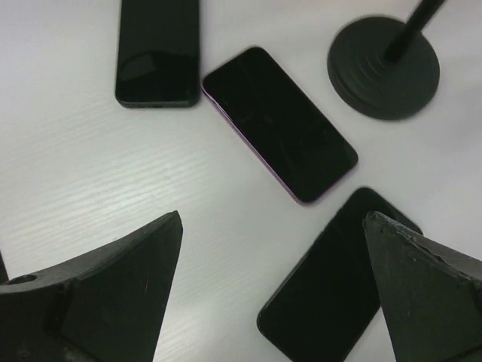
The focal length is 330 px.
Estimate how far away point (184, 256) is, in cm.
25.0
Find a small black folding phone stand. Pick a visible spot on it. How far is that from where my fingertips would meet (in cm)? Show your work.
Where the fingertips would meet: pixel (272, 218), depth ≈ 15.0 cm
Small black folding phone stand: pixel (382, 64), depth ≈ 30.4 cm
Forward = object depth − fingertip depth = 30.4 − 15.0 = 15.4 cm
Right of the fingertips ≈ 10.1 cm
Down from the fingertips ≈ -12.7 cm
Straight-line distance = √(forward² + right² + down²) = √(15.4² + 10.1² + (-12.7)²) = 22.4 cm
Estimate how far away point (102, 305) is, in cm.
8.2
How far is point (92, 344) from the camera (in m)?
0.08
